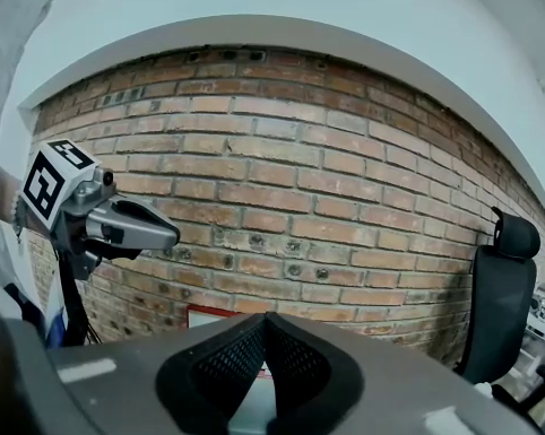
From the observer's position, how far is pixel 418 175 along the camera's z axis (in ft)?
1.398

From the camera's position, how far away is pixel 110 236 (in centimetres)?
14.5

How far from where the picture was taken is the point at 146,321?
1.420 feet

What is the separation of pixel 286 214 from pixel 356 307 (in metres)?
0.358

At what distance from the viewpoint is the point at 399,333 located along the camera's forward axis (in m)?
0.454

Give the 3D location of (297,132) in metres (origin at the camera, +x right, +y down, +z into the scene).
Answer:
(0.066, -0.219, 0.416)

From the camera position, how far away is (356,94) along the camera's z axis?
1.342 ft

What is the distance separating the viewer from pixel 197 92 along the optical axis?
40.2cm

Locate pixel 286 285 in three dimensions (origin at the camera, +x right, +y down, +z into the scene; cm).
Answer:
(3.9, 18.3, 43.5)

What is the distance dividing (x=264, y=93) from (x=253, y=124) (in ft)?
0.325

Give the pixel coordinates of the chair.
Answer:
(499, 299)

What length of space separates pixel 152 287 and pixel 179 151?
1.340 feet

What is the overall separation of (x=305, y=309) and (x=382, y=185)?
40.9 cm

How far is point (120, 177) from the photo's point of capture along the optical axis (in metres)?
0.410

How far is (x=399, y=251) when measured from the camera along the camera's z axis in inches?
17.29
